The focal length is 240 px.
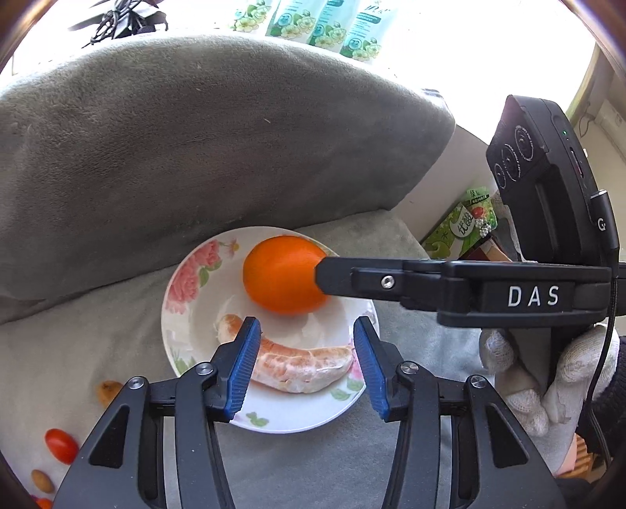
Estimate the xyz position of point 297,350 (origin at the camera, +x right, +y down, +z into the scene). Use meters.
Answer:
(-0.009, 0.072, 0.183)

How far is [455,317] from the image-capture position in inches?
2.37

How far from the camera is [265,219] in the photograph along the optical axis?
0.24 m

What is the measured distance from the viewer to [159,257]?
192 millimetres

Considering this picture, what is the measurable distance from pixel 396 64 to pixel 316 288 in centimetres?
127.4

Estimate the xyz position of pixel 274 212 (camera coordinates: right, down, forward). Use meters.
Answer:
(-0.035, -0.048, 0.238)

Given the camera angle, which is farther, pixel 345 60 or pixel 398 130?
pixel 398 130

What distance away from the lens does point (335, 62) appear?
132mm

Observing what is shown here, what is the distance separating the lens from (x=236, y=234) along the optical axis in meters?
0.21

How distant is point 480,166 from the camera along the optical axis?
0.46 metres

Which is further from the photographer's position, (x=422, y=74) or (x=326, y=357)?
(x=422, y=74)

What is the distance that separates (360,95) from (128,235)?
0.714 ft

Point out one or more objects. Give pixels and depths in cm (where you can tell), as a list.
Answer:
- dried yellow fruit (108, 392)
- big grey pillow (196, 157): 13.9 cm
- cherry tomato (61, 446)
- peeled pomelo segment (301, 368): 15.7 cm
- white floral plate (184, 313): 16.6 cm

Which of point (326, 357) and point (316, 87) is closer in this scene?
point (316, 87)

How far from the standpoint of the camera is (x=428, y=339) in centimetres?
24.8

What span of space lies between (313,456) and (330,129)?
269 millimetres

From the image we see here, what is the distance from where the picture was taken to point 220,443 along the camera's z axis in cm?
13.4

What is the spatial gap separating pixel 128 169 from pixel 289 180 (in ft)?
0.45
